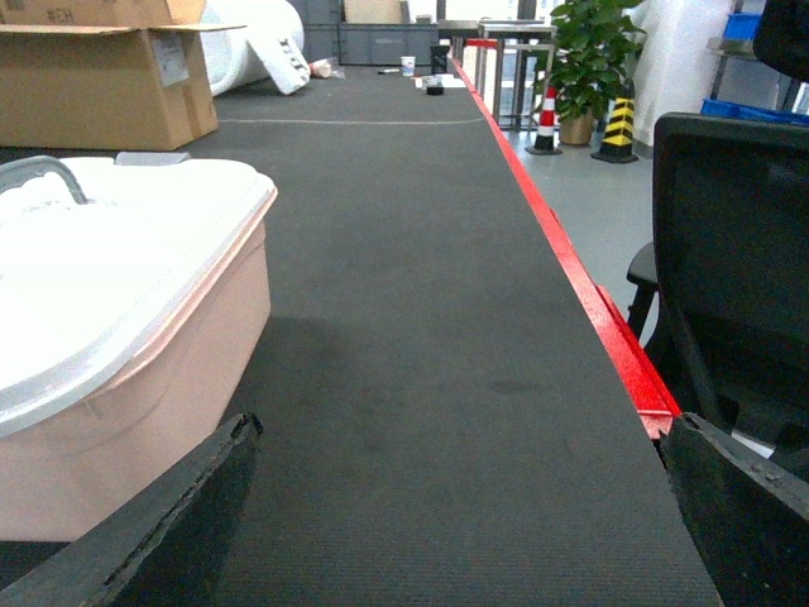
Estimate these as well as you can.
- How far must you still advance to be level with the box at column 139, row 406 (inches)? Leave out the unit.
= 4.8
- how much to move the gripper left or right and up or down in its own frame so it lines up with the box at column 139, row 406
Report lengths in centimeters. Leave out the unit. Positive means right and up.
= [-15.1, -10.1]
